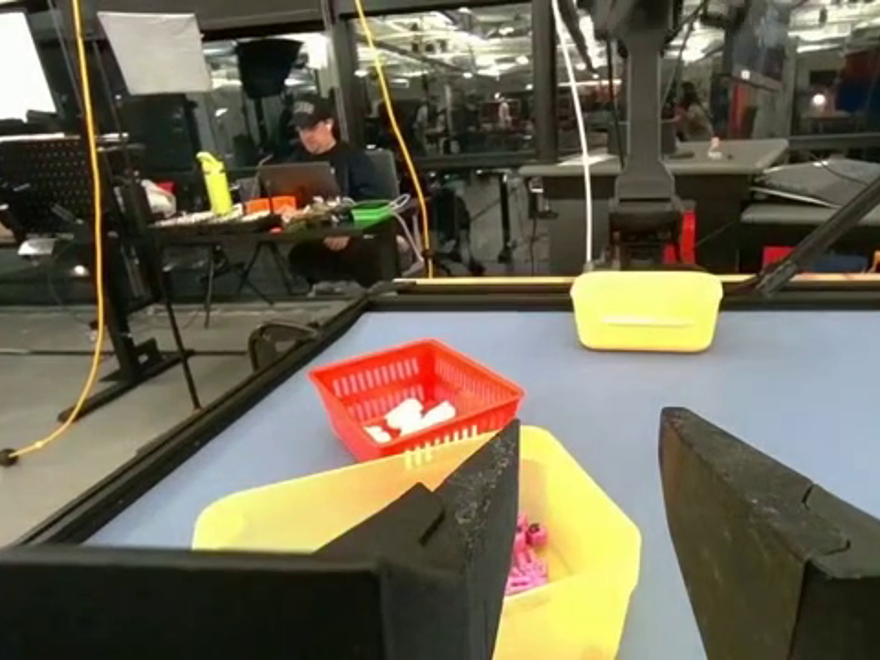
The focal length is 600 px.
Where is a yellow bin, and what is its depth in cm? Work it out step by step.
Pixel: (646, 310)
Endpoints: (574, 311), (717, 311)
Size in the image = 717 - 574 = 143 px
Real size ~ 14.3 cm
Depth = focal length * real size / size in the image = 600 * 14.3 / 143 = 60.0 cm
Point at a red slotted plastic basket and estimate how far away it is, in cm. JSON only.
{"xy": [420, 369], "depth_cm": 52.6}
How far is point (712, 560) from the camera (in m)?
0.080
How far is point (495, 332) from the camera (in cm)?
69.3
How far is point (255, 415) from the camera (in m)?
0.526
